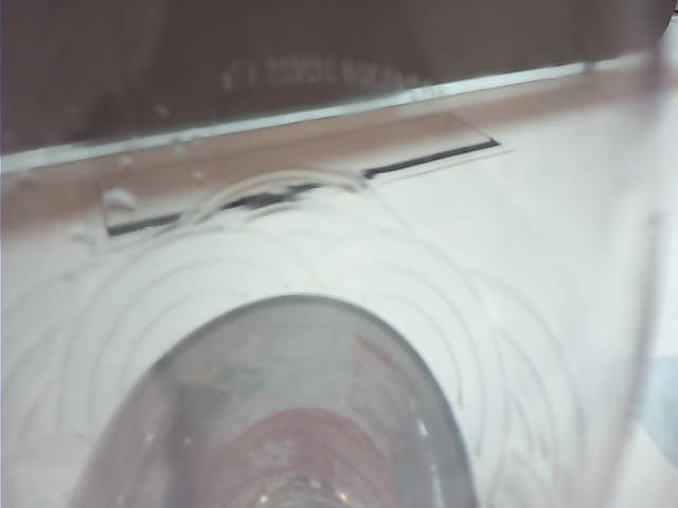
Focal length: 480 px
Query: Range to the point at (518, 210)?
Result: 39.6cm
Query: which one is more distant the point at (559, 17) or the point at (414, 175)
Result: the point at (559, 17)
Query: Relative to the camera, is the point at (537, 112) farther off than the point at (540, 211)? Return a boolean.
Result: true
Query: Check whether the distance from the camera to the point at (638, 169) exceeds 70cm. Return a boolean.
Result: false
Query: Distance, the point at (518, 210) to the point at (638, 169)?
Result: 15.4cm
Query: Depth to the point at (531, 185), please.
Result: 43.0cm
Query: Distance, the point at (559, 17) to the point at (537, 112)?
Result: 13.8cm
